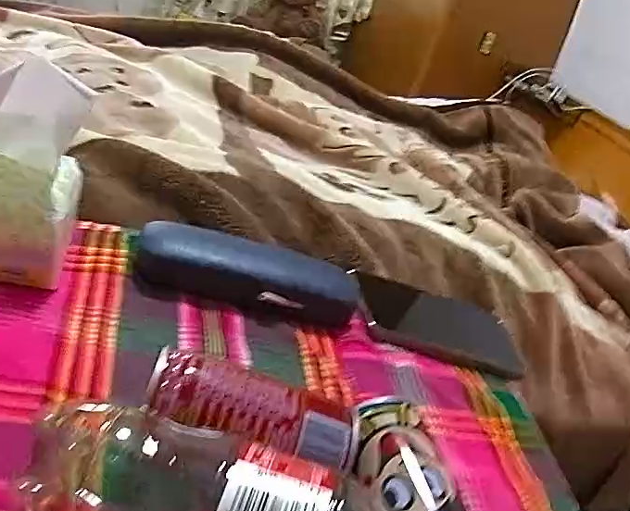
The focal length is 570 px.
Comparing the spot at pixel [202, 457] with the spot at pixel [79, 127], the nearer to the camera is the spot at pixel [202, 457].
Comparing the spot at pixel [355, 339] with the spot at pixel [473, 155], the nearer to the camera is the spot at pixel [355, 339].
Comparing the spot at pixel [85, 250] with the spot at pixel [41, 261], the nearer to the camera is the spot at pixel [41, 261].
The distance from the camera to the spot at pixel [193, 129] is 0.80 metres.
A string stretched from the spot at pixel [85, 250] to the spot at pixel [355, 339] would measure 0.18 metres.
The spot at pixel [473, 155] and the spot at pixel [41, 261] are 1.40 metres apart.
